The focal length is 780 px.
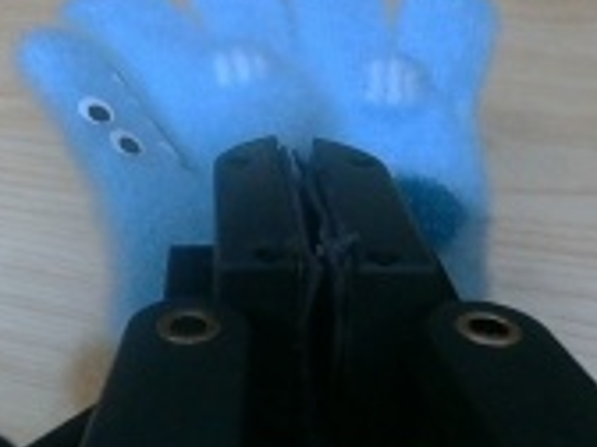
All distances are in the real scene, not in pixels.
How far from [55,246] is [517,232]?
12.1 cm

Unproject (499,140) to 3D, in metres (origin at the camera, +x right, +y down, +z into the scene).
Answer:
(0.056, -0.024, 0.225)

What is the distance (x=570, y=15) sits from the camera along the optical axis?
0.828ft

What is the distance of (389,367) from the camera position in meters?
0.083

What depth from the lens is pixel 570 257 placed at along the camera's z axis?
0.208 m

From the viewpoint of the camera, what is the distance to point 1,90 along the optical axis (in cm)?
22.1

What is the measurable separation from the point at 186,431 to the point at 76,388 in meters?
0.129

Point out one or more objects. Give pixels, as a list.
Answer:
- light blue glove (271, 94)

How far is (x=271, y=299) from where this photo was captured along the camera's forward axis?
8.1cm

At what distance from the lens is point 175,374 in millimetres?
67

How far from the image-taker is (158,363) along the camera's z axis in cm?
6.8

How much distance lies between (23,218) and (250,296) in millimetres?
138

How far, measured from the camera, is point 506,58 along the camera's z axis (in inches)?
9.49

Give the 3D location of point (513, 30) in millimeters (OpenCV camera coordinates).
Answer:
(67, -61, 247)
